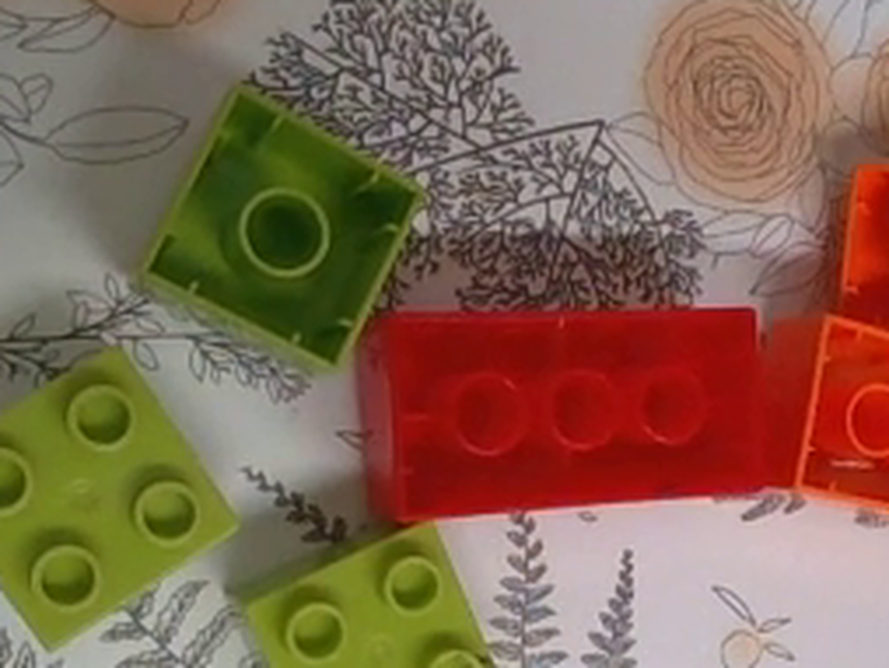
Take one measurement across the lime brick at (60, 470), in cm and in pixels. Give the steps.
Physical size ≈ 3.1 cm
Endpoints: (15, 402), (140, 592)
Size in pixels = sqrt((140 - 15)^2 + (592 - 402)^2) = 227 px
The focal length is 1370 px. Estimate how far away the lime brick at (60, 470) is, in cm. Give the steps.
Distance = focal length * physical size / size in pixels = 1370 * 3.1 / 227 = 18.7 cm
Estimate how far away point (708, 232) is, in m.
0.253
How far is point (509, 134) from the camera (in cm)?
23.6
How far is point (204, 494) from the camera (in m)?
0.197
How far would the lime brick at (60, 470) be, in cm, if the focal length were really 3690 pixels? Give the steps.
Distance = focal length * physical size / size in pixels = 3690 * 3.1 / 227 = 50.4 cm
